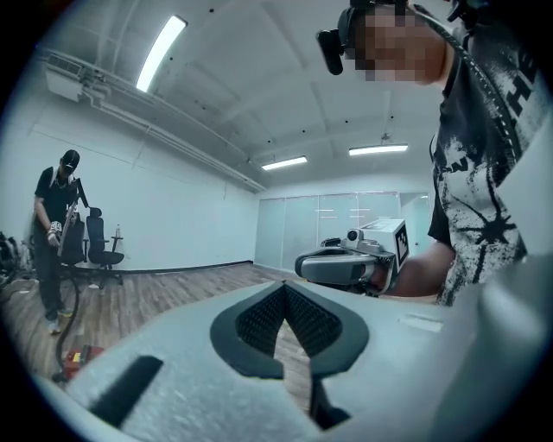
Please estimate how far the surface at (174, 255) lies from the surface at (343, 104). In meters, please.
5.050 m

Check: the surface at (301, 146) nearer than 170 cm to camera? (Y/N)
N

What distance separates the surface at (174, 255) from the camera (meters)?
2.473 m

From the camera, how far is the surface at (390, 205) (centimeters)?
280.8 cm

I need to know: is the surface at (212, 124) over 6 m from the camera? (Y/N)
N

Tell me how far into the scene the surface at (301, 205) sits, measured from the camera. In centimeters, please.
406.2 cm

